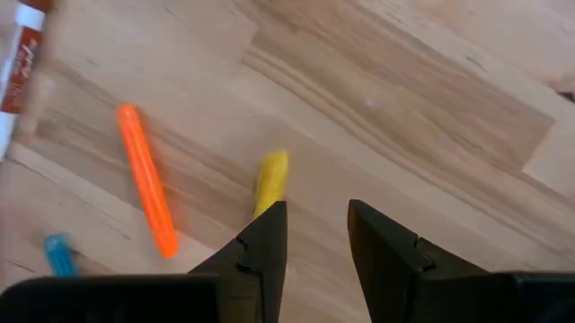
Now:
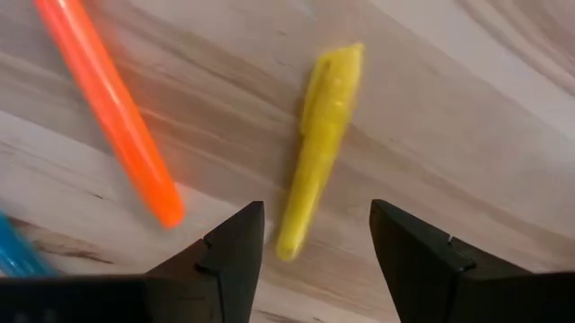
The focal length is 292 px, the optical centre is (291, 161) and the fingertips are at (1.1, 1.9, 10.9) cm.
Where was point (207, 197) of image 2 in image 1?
[194, 241]
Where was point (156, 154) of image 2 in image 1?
[167, 210]
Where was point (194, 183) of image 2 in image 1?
[187, 231]
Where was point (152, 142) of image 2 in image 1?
[166, 204]
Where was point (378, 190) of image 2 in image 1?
[311, 244]
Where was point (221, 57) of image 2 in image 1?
[213, 157]
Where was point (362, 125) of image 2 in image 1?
[295, 199]
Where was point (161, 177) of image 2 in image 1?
[168, 226]
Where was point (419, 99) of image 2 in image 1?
[331, 183]
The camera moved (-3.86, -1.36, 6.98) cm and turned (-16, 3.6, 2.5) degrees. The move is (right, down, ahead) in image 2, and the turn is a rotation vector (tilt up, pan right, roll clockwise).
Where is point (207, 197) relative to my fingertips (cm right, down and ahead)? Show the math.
In image 1: (194, 241)
Lens distortion: small
Without the rotation = (194, 241) rotated by (16, -3.6, -2.5) degrees = (179, 163)
Parallax in y = 163 − 197 = -34 px
Pixels from centre = 163 − 161 = 2 px
Depth = (focal length × move down − pixels from centre × move ahead) ÷ parallax = (292 × (-1.36) − 2 × 6.98) ÷ (-34) = (-397.12 − 13.96) ÷ (-34) = -411.08 ÷ (-34) = 12.1 cm
Right of the camera = (x − centre x) × depth ÷ focal length = (207 − 291) × 12.1 ÷ 292 = -3.5 cm
Down from the camera = (y − centre y) × depth ÷ focal length = (197 − 161) × 12.1 ÷ 292 = 1.5 cm
From the fingertips = (right, down, depth) − fingertips = (-3.5, 1.5, 12.1) − (1.1, 1.9, 10.9) = (-4.6, -0.4, 1.2) cm
Between the fingers? maybe
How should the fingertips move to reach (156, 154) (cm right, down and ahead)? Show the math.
In image 1: (167, 210)
Lens distortion: small
Without the rotation = (167, 210) rotated by (16, -3.6, -2.5) degrees = (147, 134)
Parallax in y = 134 − 154 = -20 px
Pixels from centre = 134 − 161 = -27 px
Depth = (focal length × move down − pixels from centre × move ahead) ÷ parallax = (292 × (-1.36) − (-27) × 6.98) ÷ (-20) = (-397.12 − (-188.46)) ÷ (-20) = -208.66 ÷ (-20) = 10.4 cm
Right of the camera = (x − centre x) × depth ÷ focal length = (156 − 291) × 10.4 ÷ 292 = -4.8 cm
Down from the camera = (y − centre y) × depth ÷ focal length = (154 − 161) × 10.4 ÷ 292 = -0.2 cm
From the fingertips = (right, down, depth) − fingertips = (-4.8, -0.2, 10.4) − (1.1, 1.9, 10.9) = (-5.9, -2.1, -0.5) cm
Between the fingers? no
